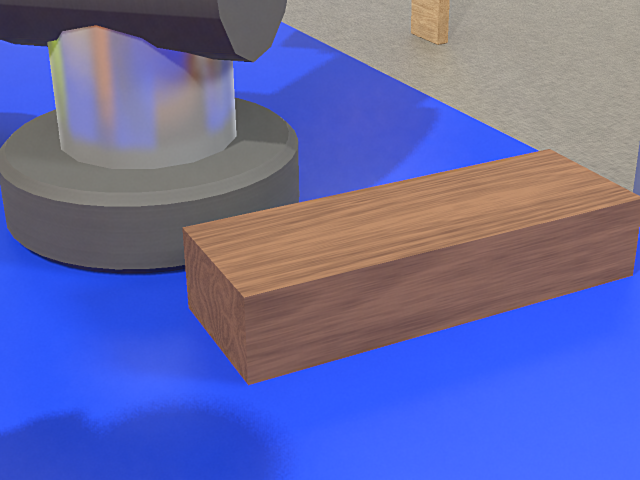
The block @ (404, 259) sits 0.353 m from the camera.
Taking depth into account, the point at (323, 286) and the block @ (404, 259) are 0.031 m apart.
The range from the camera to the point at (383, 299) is 0.356 m.
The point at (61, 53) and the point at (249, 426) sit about 0.175 m from each other.
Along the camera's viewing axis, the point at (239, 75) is 0.642 m out.
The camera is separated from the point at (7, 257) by 0.428 m.
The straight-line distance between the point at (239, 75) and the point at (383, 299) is 0.319 m.
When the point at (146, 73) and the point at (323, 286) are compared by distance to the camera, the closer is the point at (323, 286).
